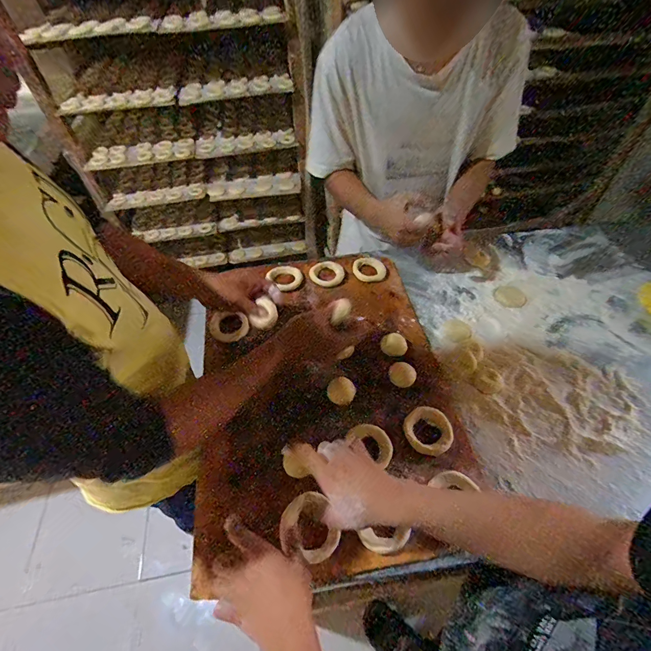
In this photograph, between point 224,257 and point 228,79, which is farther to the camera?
point 224,257

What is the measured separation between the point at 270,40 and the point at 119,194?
2.957ft

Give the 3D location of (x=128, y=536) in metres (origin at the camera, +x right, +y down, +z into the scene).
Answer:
(-0.770, 0.824, 1.381)

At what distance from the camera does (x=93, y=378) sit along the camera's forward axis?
1.287 feet

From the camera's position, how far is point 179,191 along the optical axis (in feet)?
5.147

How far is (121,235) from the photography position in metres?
1.674

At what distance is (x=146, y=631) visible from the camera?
1218 mm

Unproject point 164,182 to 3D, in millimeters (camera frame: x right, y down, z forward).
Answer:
(-741, -659, 1625)

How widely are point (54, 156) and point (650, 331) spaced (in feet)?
6.325

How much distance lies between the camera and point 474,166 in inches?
33.50

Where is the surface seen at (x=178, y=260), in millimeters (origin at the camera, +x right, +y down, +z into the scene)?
(-755, -335, 1817)

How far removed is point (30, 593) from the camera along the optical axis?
125.3 cm

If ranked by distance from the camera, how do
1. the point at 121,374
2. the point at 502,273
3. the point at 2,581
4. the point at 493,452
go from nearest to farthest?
the point at 121,374 → the point at 493,452 → the point at 502,273 → the point at 2,581

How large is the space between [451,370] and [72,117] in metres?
1.603

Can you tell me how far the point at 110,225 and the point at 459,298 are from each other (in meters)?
1.613

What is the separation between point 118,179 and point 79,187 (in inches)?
5.99

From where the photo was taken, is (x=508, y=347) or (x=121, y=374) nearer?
(x=121, y=374)

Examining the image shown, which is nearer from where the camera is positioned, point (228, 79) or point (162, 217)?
point (228, 79)

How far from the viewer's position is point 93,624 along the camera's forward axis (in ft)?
4.013

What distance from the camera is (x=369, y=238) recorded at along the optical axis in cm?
90.5

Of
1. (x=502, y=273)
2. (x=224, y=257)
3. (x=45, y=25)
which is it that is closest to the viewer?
(x=502, y=273)

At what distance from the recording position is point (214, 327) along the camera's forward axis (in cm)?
69.5

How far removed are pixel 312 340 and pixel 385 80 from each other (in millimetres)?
542
